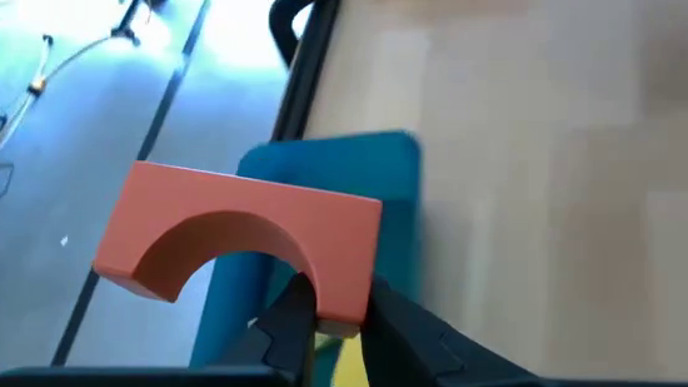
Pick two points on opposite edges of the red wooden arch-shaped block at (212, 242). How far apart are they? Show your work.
True span ≈ 6.1 cm
Edge pixels: (108, 225), (372, 269)
Span in the image = sqrt((372 - 108)^2 + (269 - 225)^2) = 268 px
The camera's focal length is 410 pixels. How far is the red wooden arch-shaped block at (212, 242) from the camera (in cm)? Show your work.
Depth = focal length * true span / span in the image = 410 * 6.1 / 268 = 9.3 cm
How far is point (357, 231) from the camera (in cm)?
9.1
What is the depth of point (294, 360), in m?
0.063
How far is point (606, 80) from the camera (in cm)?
27.6
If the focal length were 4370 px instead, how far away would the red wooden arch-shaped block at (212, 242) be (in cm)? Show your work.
Depth = focal length * true span / span in the image = 4370 * 6.1 / 268 = 99.5 cm
